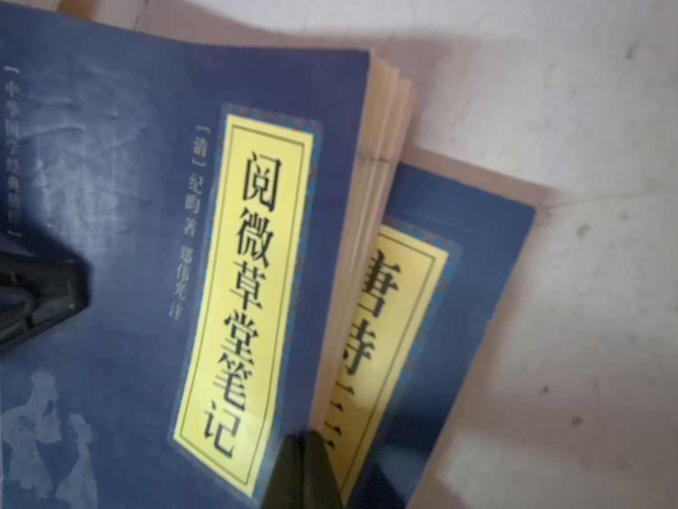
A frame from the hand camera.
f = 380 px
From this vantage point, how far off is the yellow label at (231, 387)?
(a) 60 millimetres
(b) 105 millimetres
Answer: b
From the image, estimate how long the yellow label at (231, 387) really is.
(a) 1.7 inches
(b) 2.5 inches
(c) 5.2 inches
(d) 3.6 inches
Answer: d
